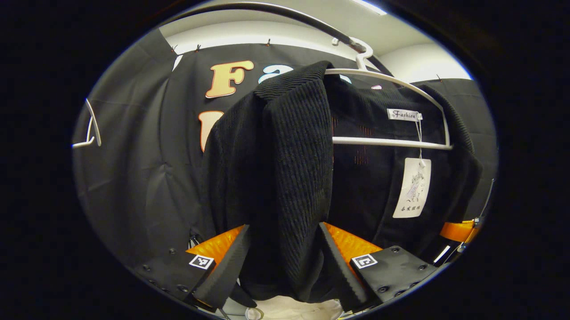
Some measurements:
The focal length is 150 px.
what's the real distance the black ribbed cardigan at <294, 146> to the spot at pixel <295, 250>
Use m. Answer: 0.10 m.
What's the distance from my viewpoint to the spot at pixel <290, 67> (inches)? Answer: 30 in.
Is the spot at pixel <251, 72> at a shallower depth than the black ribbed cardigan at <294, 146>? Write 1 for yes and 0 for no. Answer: 0
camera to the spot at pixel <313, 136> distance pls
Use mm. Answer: 108 mm.
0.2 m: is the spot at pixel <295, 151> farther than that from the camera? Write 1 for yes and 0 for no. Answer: 0
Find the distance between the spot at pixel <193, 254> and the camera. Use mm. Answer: 63 mm.
